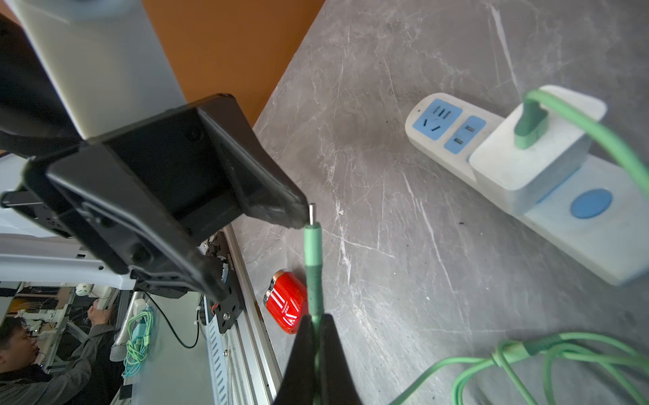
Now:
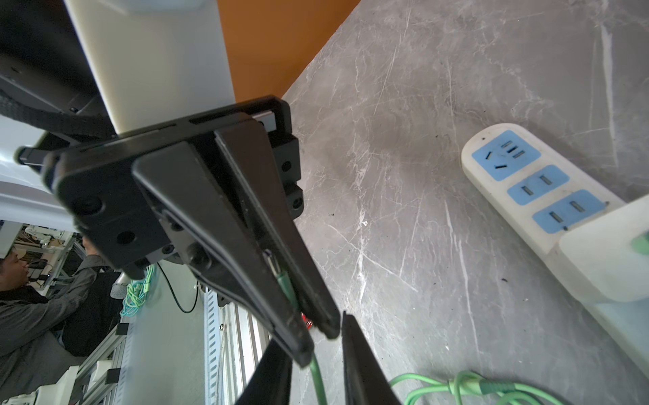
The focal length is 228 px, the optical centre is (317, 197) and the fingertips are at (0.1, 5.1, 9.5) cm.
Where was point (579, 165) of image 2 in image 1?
[493, 111]
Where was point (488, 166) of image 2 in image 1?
[426, 131]
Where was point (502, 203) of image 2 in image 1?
[442, 157]
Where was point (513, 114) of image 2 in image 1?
[441, 88]
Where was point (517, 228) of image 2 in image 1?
[458, 174]
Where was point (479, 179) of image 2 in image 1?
[422, 143]
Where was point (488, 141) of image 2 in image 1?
[422, 111]
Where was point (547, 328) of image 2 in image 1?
[501, 252]
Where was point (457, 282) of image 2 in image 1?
[425, 237]
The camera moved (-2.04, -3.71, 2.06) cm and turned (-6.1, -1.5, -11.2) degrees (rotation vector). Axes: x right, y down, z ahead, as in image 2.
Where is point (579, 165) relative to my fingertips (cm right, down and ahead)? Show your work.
In image 1: (493, 111)
Lens distortion: small
With the camera's turn undone = (493, 111) rotated by (6.1, 1.5, 11.2) degrees = (527, 119)
Parallax in x = 527 - 579 = -52 px
Pixels from centre = 527 - 317 = 210 px
Depth = (focal length * move right - pixels from centre * move ahead) / parallax = (228 * (-2.04) - 210 * 2.06) / (-52) = (-465.12 - 432.6) / (-52) = -897.72 / (-52) = 17.3 cm
Right of the camera ~ 20.0 cm
Down from the camera ~ -2.3 cm
From the fingertips = (right, down, depth) - fingertips = (20.0, -2.3, 17.3) - (0.1, 5.1, 9.5) = (19.9, -7.4, 7.8) cm
If I closed now, would that point be between the fingertips? no
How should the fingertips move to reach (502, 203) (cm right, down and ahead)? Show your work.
In image 1: (442, 157)
Lens distortion: small
With the camera's turn undone = (442, 157) rotated by (6.1, 1.5, 11.2) degrees = (460, 158)
Parallax in y = 158 - 203 = -45 px
Pixels from centre = 158 - 197 = -39 px
Depth = (focal length * move down - pixels from centre * move ahead) / parallax = (228 * (-3.71) - (-39) * 2.06) / (-45) = (-845.88 - (-80.34)) / (-45) = -765.54 / (-45) = 17.0 cm
Right of the camera = (x - centre x) * depth / focal length = (502 - 317) * 17.0 / 228 = 13.8 cm
Down from the camera = (y - centre y) * depth / focal length = (203 - 197) * 17.0 / 228 = 0.4 cm
From the fingertips = (right, down, depth) - fingertips = (13.8, 0.4, 17.0) - (0.1, 5.1, 9.5) = (13.7, -4.7, 7.5) cm
If I closed now, would that point be between the fingertips? no
